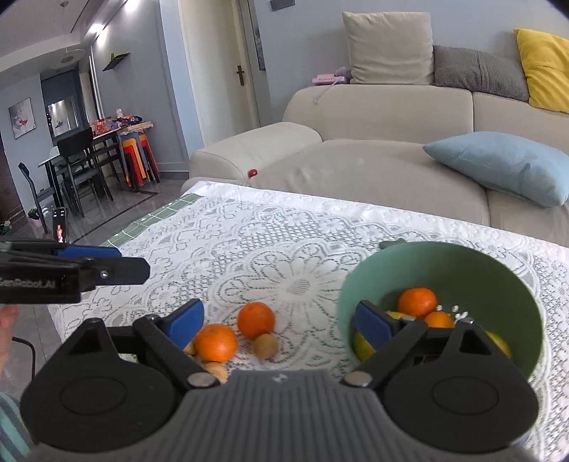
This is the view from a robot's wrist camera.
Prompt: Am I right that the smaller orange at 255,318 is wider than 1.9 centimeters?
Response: Yes

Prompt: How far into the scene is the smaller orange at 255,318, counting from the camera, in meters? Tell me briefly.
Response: The estimated depth of the smaller orange at 255,318 from the camera is 0.280 meters.

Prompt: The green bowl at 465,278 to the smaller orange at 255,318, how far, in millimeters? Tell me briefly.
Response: From the green bowl at 465,278 to the smaller orange at 255,318 it is 240 millimeters.

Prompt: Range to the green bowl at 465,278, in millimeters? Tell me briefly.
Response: The camera is separated from the green bowl at 465,278 by 244 millimeters.

